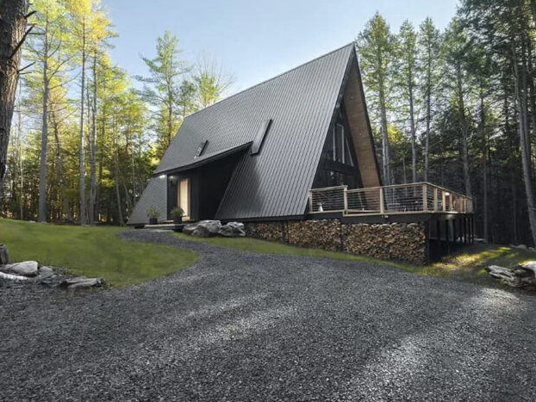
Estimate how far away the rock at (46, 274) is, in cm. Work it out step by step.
Edge pixels: (47, 265), (47, 286)
Real size ≈ 36.2 cm
Size in pixels = 286 - 265 = 21 px
Focal length ≈ 280 px
Depth = focal length × real size / size in pixels = 280 × 36.2 / 21 = 482.7 cm
